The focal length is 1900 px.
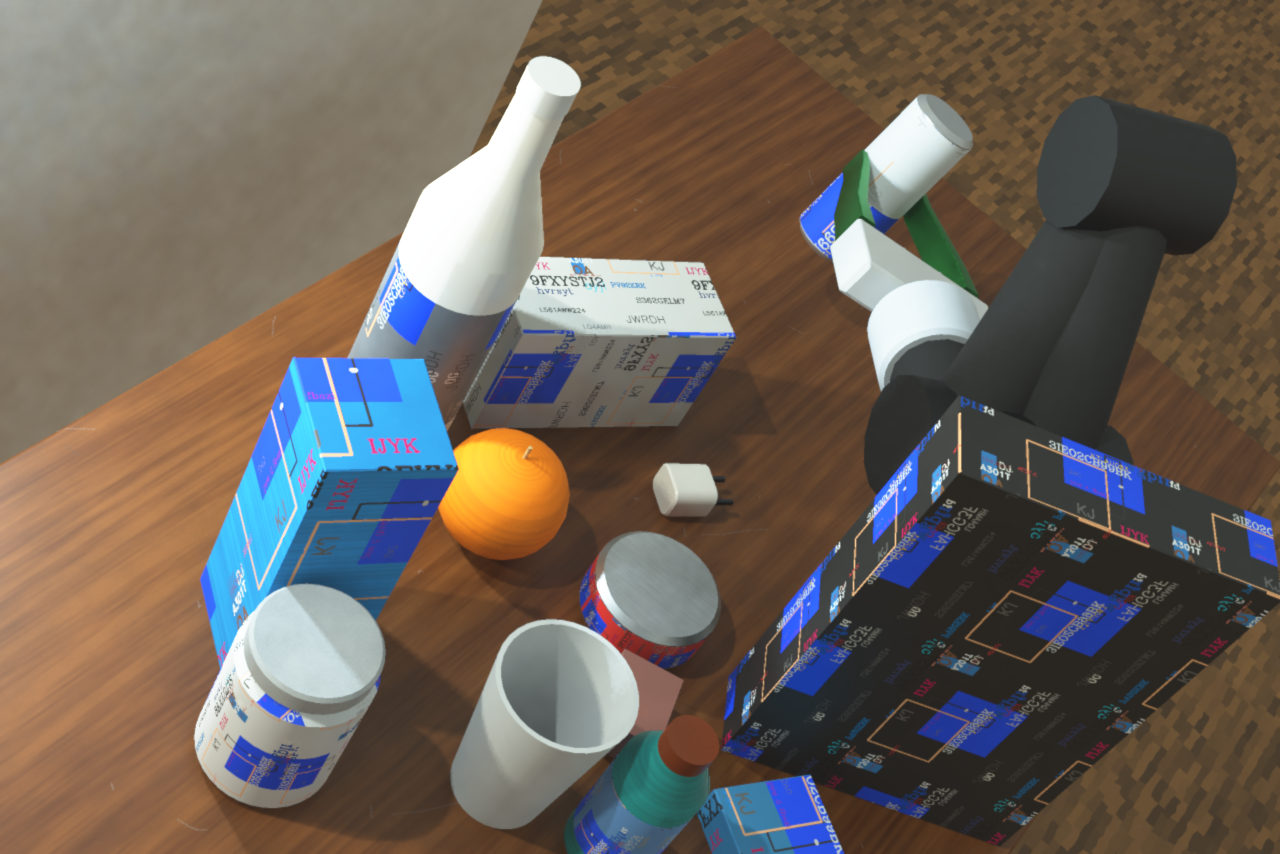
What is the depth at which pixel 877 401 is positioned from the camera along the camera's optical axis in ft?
3.818

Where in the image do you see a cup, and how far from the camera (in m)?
(554, 702), 1.069 m

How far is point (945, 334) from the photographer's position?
3.885 ft

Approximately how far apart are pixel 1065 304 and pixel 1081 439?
8.0cm

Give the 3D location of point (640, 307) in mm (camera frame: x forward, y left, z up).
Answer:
(1234, 0, 77)

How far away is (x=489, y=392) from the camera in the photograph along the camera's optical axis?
1217 mm

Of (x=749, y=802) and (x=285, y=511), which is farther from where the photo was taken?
(x=749, y=802)

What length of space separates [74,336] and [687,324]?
570mm

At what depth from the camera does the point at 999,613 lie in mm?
1037

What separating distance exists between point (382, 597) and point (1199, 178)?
51.2 cm

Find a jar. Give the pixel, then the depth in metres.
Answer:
(290, 695), 0.935 metres

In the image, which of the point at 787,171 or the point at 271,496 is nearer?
the point at 271,496

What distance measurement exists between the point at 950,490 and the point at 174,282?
0.862 metres

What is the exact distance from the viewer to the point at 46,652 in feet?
3.345

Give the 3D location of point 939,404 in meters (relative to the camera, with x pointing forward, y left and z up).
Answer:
(1.111, -0.175, 0.013)

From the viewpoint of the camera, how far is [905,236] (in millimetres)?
1568

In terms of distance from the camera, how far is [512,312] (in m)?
1.187

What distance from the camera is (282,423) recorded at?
0.963 m

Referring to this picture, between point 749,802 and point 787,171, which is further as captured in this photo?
point 787,171
